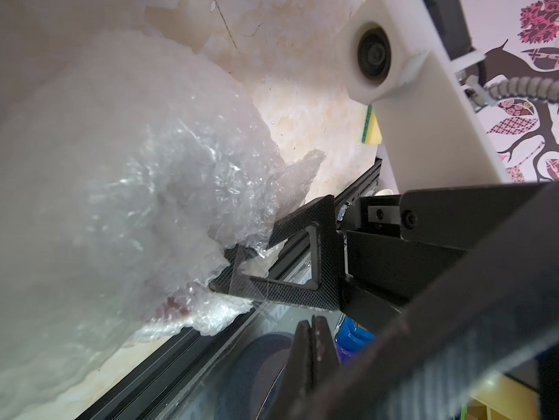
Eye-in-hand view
How far does the bubble wrap at <133, 182> sit to either side of the jaws in millimetres? Tell me briefly. From here, 48 millimeters to the left.
Depth estimate for the bubble wrap at <133, 182>, please. (Unit: millimetres) Tell me briefly. 65 millimeters, roughly.
